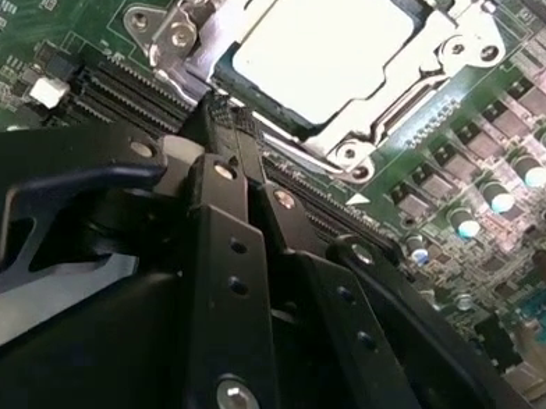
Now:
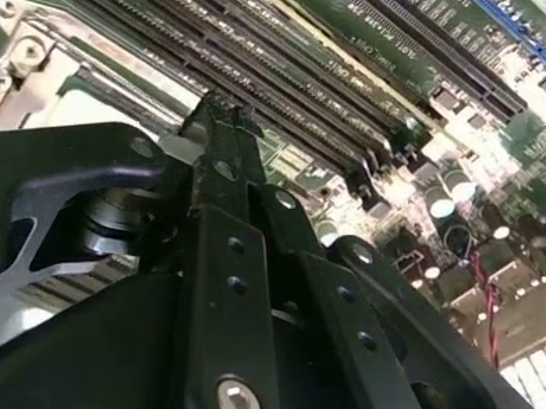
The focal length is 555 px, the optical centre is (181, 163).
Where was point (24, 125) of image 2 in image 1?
[251, 3]
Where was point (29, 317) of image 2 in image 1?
hidden
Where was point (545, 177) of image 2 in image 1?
out of view
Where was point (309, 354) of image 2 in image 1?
on the gripper
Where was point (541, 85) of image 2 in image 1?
out of view
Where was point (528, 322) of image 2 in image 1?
out of view
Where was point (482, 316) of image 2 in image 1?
out of view
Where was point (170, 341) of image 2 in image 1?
on the gripper
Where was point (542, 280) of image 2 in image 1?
out of view
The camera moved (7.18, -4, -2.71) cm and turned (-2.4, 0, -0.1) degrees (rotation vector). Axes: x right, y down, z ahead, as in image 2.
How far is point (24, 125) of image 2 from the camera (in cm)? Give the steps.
In image 1: (251, 3)
Lens distortion: small
With the camera's turn undone = (251, 3) rotated by (2.4, 0, 0.1) degrees = (252, -22)
Shift in x = 252 - 24 = 228 px
Pixels from centre = 252 - 181 = 71 px
Depth = (focal length · move right - pixels from centre · move ahead) / shift = (555 · 7.18 - 71 · (-2.71)) / 228 = (3984.9 - (-192.41)) / 228 = 4177.31 / 228 = 18.3 cm
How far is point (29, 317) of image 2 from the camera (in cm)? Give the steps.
In image 1: hidden, so can't triangulate
Estimated depth ≈ 23.5 cm
